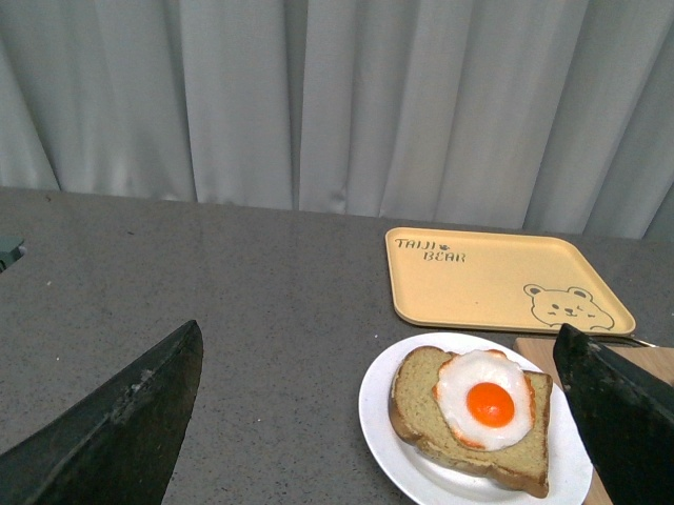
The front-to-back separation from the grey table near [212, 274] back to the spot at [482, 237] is 12 centimetres.
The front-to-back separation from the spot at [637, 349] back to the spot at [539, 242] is 21 centimetres.
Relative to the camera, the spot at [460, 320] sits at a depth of 53 centimetres.
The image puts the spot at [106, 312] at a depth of 50 centimetres.
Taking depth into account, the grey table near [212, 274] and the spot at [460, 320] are 34 centimetres apart.
